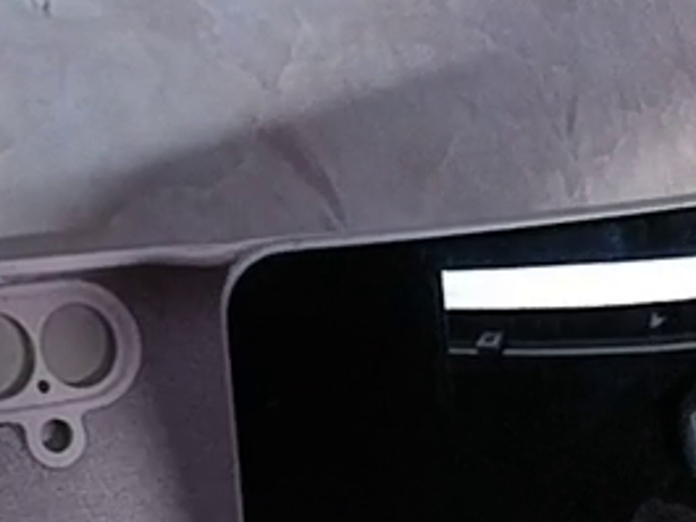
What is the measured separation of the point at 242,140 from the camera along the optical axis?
21.4 cm

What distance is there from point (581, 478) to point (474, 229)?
0.052 metres

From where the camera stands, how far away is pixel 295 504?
6.37 inches

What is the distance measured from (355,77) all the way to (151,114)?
2.72 inches

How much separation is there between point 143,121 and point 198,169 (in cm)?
1.6

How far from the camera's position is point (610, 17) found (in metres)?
0.367

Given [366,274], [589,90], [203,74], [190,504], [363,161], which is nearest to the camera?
[366,274]

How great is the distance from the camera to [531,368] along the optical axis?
0.164 metres

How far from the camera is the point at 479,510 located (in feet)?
0.547

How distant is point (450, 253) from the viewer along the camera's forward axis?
160 millimetres

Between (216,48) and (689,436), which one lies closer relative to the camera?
(689,436)

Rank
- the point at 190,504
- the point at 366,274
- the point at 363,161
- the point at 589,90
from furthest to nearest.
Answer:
the point at 589,90 > the point at 363,161 > the point at 190,504 > the point at 366,274

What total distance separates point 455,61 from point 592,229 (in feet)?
0.427

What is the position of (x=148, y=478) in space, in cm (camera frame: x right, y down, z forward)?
(-3.8, 4.3, 17.6)

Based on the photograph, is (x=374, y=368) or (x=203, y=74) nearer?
(x=374, y=368)

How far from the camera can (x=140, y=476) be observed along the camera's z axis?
175 mm

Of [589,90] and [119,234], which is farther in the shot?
[589,90]

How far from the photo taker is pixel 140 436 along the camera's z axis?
17.8cm

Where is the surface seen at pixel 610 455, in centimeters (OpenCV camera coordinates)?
(5.0, 3.7, 16.9)

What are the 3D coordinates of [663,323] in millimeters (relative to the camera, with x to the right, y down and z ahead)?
(59, 13, 168)

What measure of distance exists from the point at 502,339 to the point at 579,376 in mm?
17

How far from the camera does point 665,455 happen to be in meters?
0.171

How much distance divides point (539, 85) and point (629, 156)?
0.056m
